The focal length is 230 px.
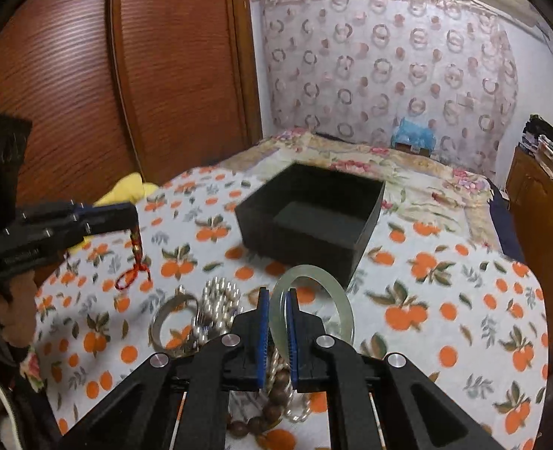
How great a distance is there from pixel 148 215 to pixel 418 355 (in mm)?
424

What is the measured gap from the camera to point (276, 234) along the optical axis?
0.22m

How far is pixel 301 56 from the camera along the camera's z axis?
1.69 m

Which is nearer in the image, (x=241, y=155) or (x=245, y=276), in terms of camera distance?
(x=245, y=276)

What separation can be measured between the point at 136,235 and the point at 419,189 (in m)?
1.07

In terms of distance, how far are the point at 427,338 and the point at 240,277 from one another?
7.69 inches

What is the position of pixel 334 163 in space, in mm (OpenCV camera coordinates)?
(297, -319, 1139)

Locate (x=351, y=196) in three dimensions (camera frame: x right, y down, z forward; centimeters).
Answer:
(9.6, -3.8, 28.4)

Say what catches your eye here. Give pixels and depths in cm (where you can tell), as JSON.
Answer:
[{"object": "orange-print bedspread", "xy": [447, 323], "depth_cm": 15.8}, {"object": "silver bangle", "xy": [174, 323]}, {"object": "black box", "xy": [308, 226]}, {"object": "pale green bangle", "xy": [312, 297]}, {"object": "cord", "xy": [136, 256]}]

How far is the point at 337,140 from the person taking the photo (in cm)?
136.2

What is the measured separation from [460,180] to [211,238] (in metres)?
1.29

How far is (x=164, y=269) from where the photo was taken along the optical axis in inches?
9.98

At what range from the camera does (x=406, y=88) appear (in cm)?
143.1

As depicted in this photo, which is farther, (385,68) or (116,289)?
(385,68)

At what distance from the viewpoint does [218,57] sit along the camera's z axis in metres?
0.97

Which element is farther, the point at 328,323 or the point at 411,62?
the point at 411,62

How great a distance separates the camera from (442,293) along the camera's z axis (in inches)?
7.25

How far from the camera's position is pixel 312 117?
6.639 feet
